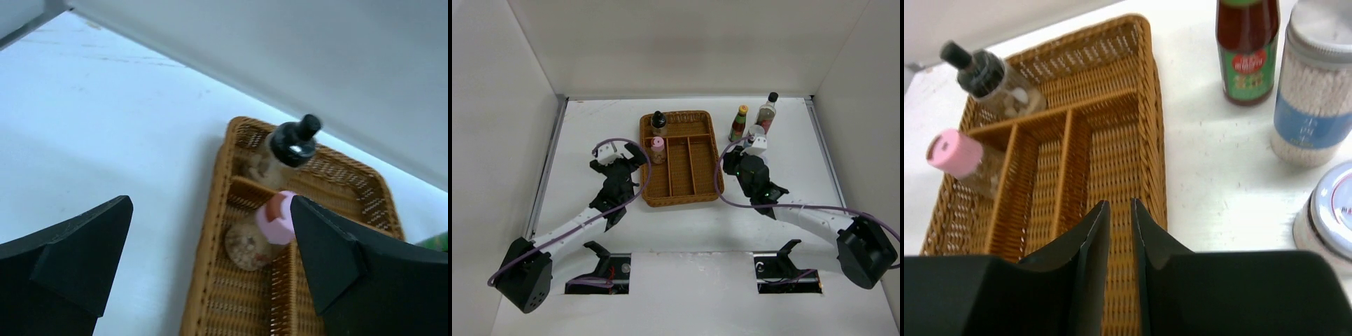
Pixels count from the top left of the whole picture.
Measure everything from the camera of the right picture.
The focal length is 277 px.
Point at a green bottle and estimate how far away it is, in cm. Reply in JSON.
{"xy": [1247, 53], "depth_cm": 23.7}
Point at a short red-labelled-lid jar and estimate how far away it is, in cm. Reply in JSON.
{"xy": [1330, 210], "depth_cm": 15.8}
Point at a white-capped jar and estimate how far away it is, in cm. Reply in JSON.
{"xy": [1317, 104], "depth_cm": 18.0}
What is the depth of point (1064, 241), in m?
0.09
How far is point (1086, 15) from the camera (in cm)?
49.6
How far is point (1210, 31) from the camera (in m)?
0.37
